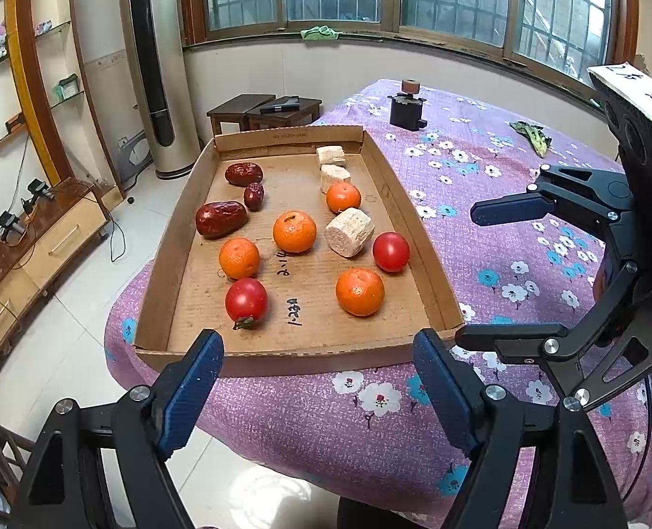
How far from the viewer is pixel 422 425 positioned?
0.516 feet

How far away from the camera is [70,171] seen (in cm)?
123.7

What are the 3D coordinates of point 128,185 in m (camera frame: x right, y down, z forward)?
(-1.429, -0.560, 1.724)

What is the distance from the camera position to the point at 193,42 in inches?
55.65

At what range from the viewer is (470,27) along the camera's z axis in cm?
104.7

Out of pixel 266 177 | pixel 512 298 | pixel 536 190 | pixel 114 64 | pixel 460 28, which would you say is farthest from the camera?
pixel 114 64

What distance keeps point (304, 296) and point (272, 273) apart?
1.35 inches

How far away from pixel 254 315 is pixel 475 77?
1.518 metres

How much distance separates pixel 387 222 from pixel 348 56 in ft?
4.674

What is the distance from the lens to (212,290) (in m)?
0.221

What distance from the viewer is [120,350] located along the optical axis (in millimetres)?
212

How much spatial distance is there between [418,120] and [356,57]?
1124mm

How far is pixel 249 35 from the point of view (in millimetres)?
1389

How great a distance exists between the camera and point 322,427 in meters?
0.160

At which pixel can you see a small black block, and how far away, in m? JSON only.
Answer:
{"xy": [407, 108], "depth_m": 0.449}

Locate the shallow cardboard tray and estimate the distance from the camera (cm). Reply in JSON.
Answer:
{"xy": [394, 189], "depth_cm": 27.5}

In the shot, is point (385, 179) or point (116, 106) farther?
point (116, 106)

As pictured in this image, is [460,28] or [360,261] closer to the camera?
[360,261]

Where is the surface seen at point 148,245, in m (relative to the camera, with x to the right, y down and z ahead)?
(-0.933, -0.093, 1.350)
